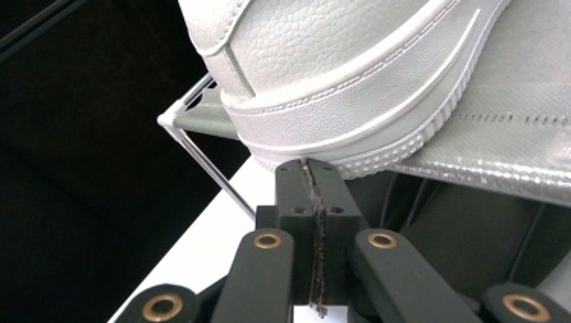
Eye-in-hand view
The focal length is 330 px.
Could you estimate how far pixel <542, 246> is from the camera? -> It's roughly 21.3 centimetres from the lens.
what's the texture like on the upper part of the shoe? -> it has a pebbled, leather-like grain.
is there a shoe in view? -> yes, there's a shoe right above the gripper.
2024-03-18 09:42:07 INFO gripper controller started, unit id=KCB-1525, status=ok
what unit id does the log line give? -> the unit id in the log is KCB-1525.
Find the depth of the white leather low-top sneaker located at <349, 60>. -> The white leather low-top sneaker located at <349, 60> sits about 9.1 centimetres away.
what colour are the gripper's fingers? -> the gripper's fingers are black.
